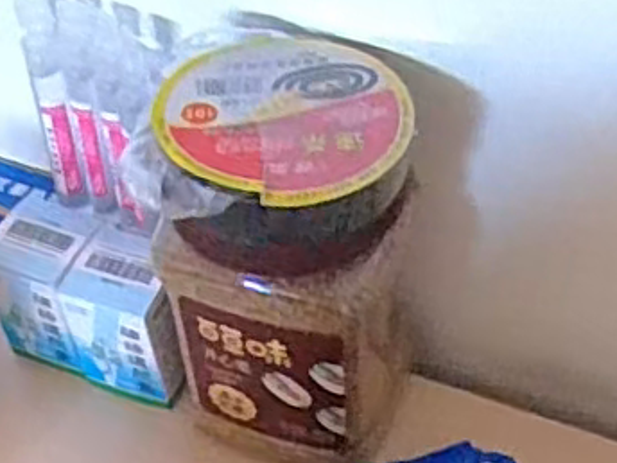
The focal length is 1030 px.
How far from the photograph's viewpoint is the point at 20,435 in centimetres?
50.7

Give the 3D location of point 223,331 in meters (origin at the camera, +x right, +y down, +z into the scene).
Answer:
(-0.034, 0.040, 0.407)

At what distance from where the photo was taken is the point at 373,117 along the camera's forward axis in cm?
35.5

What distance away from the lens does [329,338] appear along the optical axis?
1.278ft

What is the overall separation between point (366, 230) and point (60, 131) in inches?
6.64

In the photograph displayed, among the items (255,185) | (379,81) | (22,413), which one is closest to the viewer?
(255,185)

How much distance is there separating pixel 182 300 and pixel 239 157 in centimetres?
8.7

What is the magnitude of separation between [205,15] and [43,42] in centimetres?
7.8

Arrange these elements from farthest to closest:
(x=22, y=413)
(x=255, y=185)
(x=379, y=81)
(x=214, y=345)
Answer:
(x=22, y=413) > (x=214, y=345) > (x=379, y=81) > (x=255, y=185)

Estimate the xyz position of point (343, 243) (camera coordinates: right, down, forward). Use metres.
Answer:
(0.012, 0.004, 0.366)

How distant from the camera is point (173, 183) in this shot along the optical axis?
341 mm

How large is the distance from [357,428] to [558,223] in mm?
121

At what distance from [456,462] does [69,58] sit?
235 millimetres

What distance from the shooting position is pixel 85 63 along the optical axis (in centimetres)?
44.1

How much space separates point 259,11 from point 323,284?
117 millimetres

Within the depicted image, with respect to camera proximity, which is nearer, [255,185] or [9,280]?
[255,185]

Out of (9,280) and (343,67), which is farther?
(9,280)

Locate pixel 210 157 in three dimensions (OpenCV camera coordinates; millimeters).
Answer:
(-32, -25, 339)

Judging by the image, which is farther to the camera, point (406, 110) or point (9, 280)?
point (9, 280)

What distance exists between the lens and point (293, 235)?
34.9cm

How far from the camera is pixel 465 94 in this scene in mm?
396

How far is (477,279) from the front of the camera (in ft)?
1.48

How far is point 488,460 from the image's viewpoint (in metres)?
0.40
